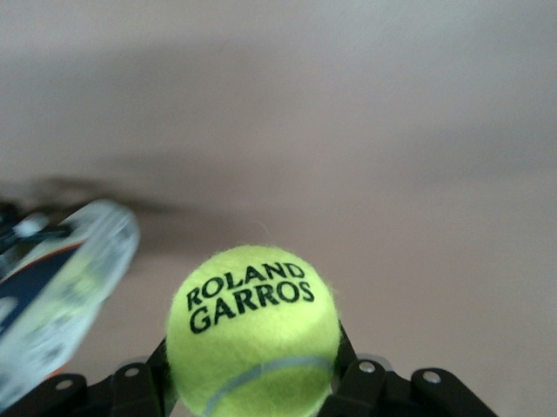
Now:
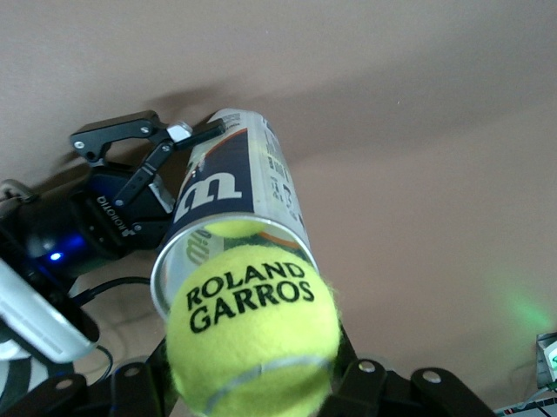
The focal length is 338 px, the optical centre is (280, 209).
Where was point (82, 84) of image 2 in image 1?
out of view
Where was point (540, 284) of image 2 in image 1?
hidden
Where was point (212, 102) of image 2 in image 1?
[93, 190]
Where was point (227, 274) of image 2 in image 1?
moved
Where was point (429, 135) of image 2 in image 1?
hidden
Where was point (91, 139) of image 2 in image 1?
out of view
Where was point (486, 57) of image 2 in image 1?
[328, 218]
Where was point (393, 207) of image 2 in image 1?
hidden
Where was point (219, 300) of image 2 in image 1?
moved
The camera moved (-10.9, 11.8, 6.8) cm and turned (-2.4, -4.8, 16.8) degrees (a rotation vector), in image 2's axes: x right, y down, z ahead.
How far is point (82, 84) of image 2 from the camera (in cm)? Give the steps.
In image 1: out of view, so can't triangulate
Depth by eye ≈ 29.0 cm
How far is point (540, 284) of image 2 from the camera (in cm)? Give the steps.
In image 1: hidden, so can't triangulate
Depth by eye ≈ 48.2 cm
